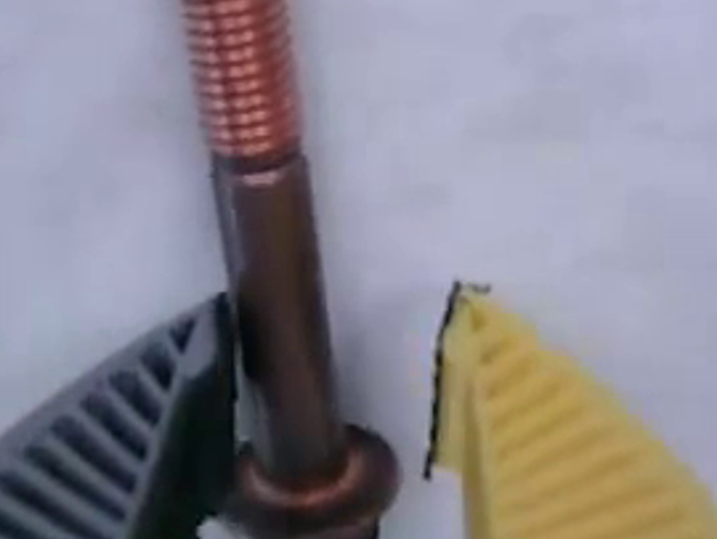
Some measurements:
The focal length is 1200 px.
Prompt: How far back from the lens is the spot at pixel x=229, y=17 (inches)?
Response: 4.4 inches

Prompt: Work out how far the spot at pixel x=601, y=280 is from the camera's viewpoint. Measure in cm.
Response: 13.7 centimeters

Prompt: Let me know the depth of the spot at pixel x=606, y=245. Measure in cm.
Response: 13.5 centimeters

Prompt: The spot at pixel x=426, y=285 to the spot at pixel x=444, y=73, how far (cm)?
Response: 2.5 centimeters

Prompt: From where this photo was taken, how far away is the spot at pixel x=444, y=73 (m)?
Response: 0.124 meters

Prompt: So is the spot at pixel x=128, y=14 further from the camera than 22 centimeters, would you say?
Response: no

